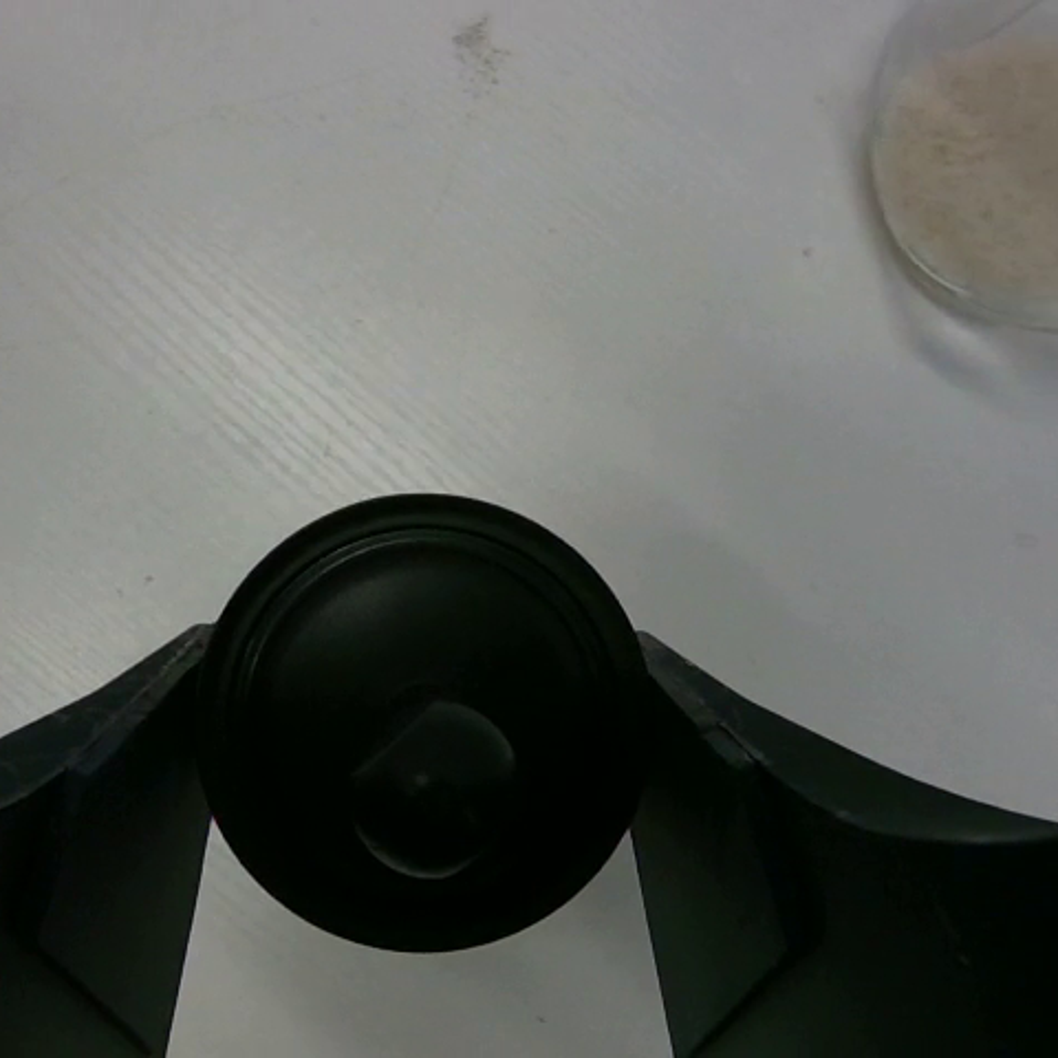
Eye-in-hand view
[request] Distance, the silver-rimmed jar located at (1008, 159) to the black-capped jar located at (422, 761)? Reply in plain English.
[reply] Around 10 inches, point to point.
[request] Which has the lower depth value, the black-capped jar located at (422, 761) or the silver-rimmed jar located at (1008, 159)? Reply in plain English.
[reply] The nearer one is the black-capped jar.
